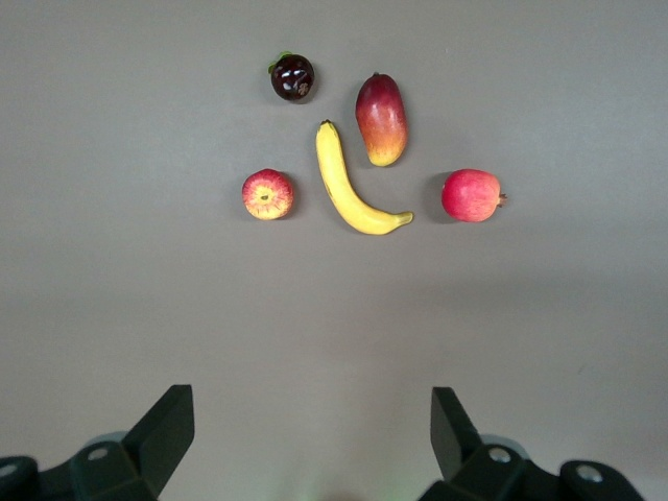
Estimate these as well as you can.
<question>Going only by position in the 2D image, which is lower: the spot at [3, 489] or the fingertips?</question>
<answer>the spot at [3, 489]</answer>
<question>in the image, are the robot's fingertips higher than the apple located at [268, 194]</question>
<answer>no</answer>
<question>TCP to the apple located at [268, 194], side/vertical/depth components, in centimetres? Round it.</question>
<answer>left by 9, up by 11 and forward by 41</answer>
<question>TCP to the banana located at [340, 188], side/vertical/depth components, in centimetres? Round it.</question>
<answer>right by 1, up by 12 and forward by 43</answer>
